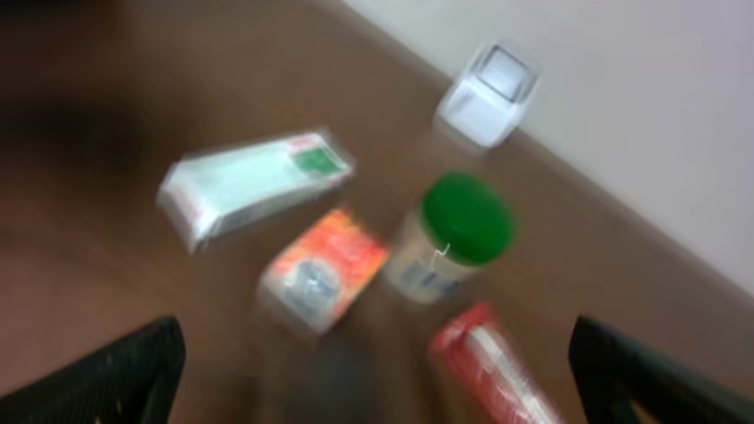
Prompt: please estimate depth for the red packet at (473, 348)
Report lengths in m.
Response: Around 0.270 metres.

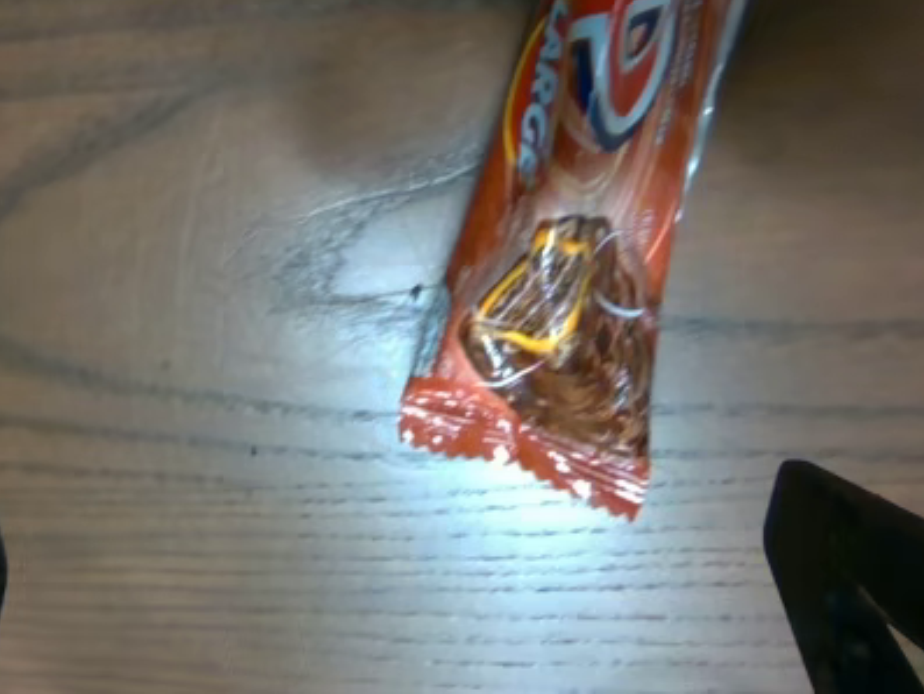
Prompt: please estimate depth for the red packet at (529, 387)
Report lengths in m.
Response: Around 0.142 metres.

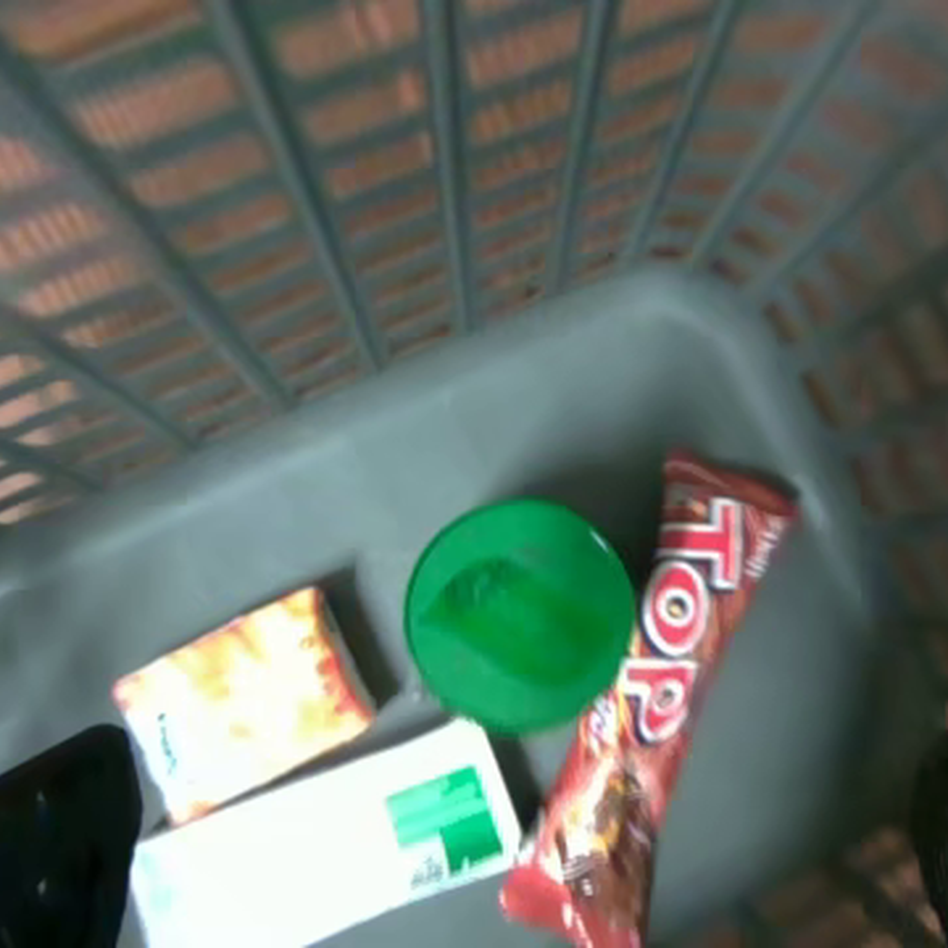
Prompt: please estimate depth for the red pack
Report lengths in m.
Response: Around 0.303 metres.

